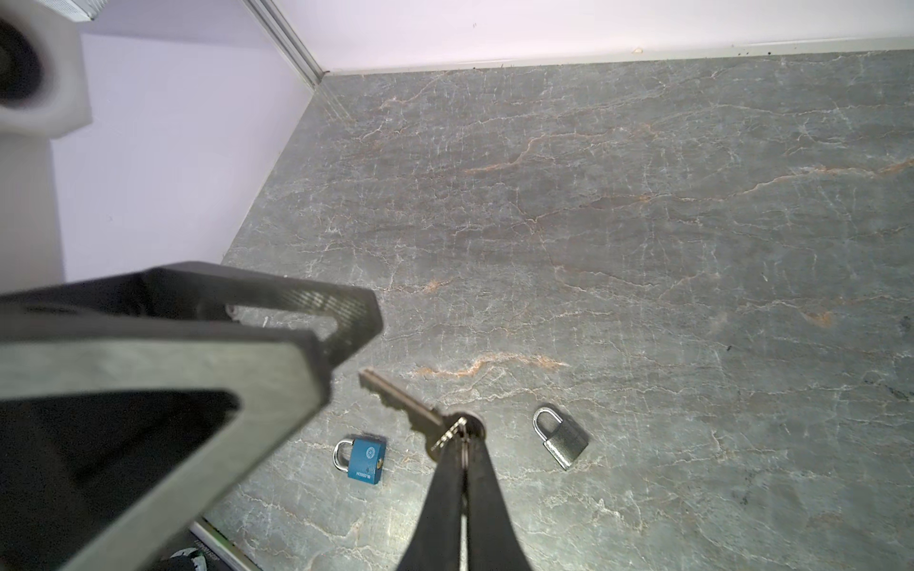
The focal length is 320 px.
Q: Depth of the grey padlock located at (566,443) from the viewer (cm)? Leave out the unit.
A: 30
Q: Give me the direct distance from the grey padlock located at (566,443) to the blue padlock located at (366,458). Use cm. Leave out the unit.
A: 21
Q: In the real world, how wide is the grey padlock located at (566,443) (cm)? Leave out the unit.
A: 3
